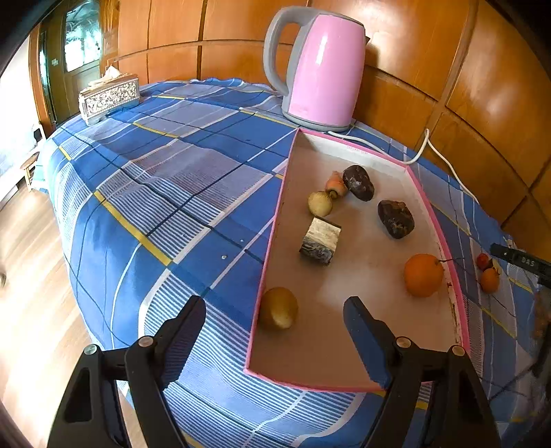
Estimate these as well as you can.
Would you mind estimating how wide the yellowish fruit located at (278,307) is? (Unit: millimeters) 23 mm
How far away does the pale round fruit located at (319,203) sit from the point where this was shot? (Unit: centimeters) 18.3 cm
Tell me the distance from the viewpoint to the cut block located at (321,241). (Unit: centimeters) 14.7 cm
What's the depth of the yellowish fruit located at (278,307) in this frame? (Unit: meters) 0.117 m
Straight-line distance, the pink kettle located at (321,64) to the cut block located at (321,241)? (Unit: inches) 12.1 in
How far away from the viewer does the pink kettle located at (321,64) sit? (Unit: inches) 9.9 in
